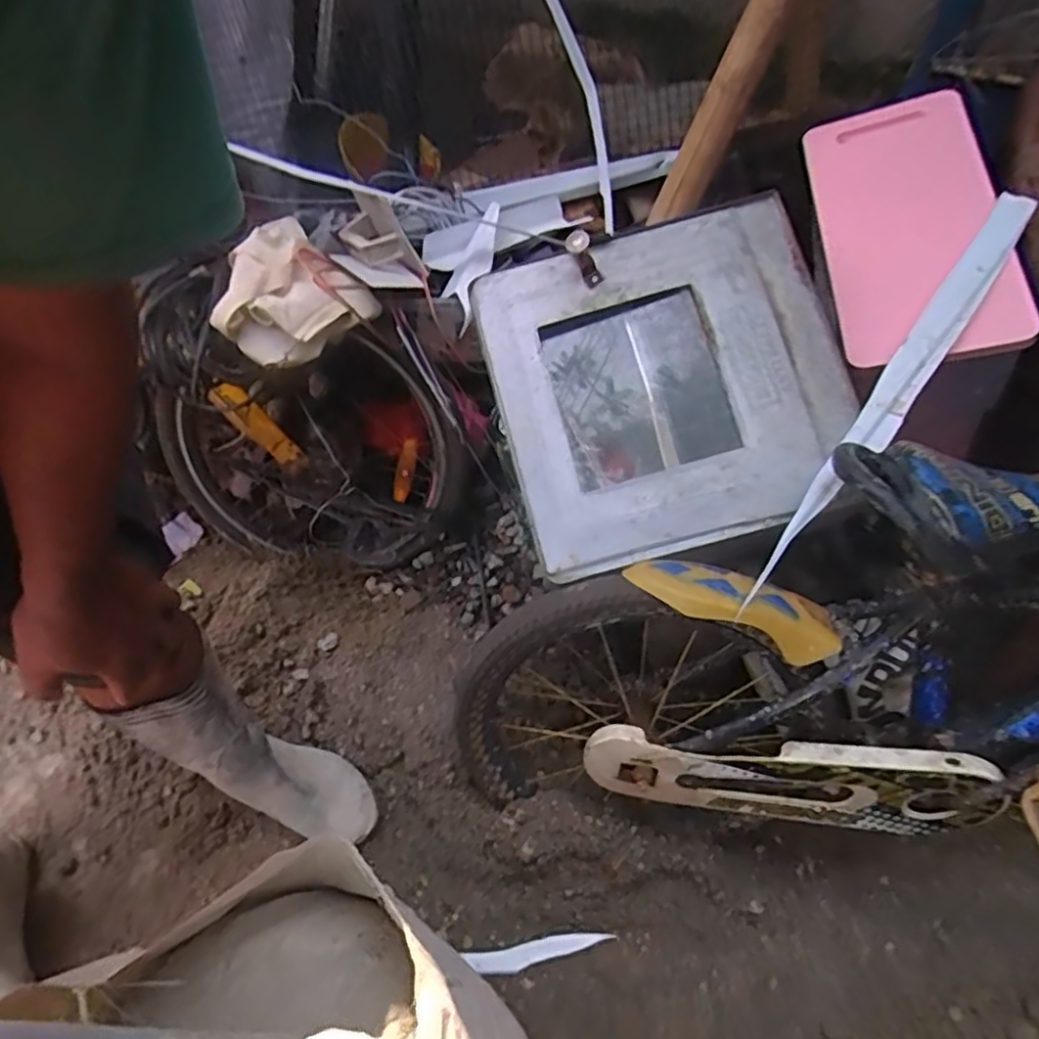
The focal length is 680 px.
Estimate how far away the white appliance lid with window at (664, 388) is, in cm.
75.2
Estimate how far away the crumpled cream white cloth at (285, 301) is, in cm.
84.3
